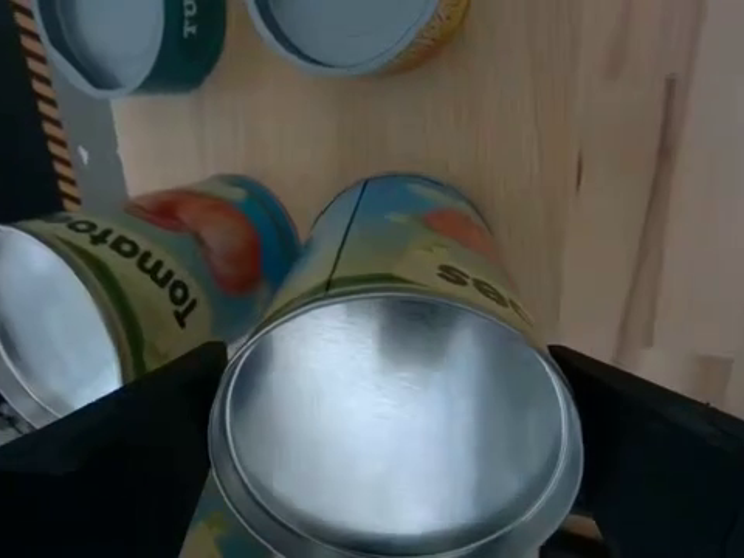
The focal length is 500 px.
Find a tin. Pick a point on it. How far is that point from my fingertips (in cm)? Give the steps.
Where the fingertips would meet: pixel (397, 371), depth ~ 11.0 cm
Tin: pixel (344, 37), depth ~ 14.5 cm
Ahead = object depth - fingertip depth = 14.5 - 11.0 = 3.5 cm
Right of the fingertips ~ -1.2 cm
Down from the fingertips ~ -9.0 cm
Distance = sqrt(ahead**2 + right**2 + down**2) = sqrt(3.5**2 + (-1.2)**2 + (-9.0)**2) = 9.7 cm
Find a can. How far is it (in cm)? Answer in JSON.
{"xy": [93, 293], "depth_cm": 12.3}
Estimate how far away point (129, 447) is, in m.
0.065
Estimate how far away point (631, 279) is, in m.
0.297
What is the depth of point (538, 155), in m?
0.161
